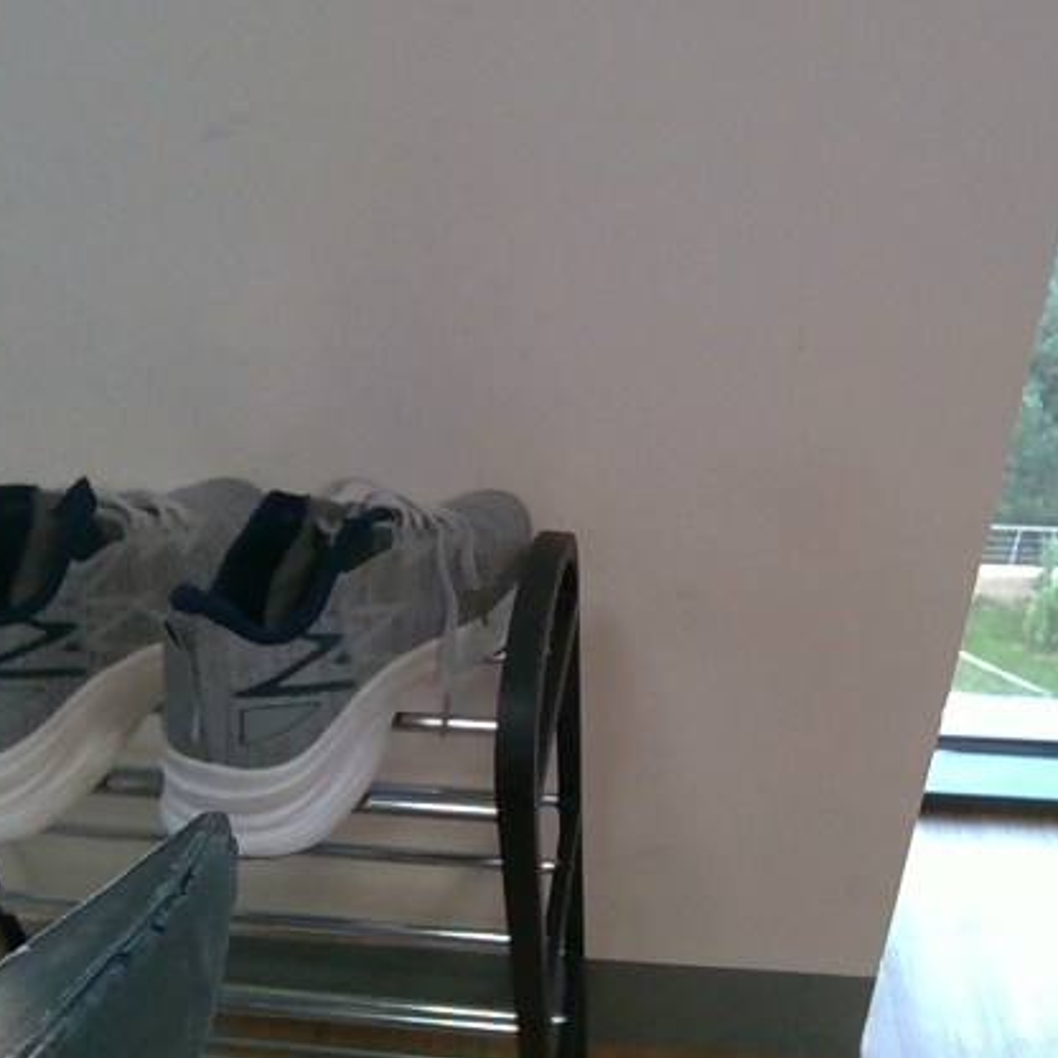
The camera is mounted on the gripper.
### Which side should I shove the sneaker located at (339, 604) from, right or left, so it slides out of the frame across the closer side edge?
right

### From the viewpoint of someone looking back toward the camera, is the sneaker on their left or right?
right

